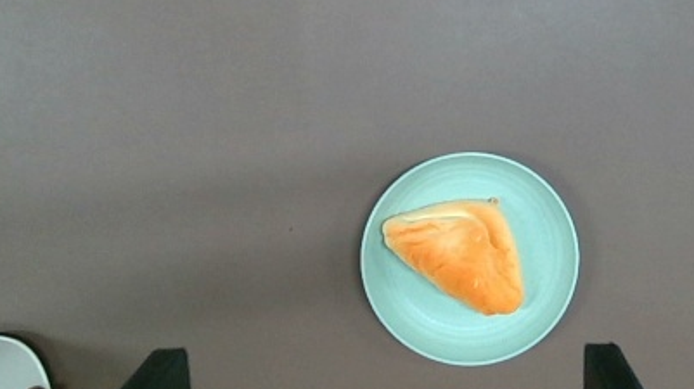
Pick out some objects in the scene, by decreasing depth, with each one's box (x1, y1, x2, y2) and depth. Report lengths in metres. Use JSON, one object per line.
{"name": "light green plate", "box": [362, 152, 580, 367], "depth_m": 0.631}
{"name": "orange pastry", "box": [382, 199, 524, 315], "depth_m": 0.597}

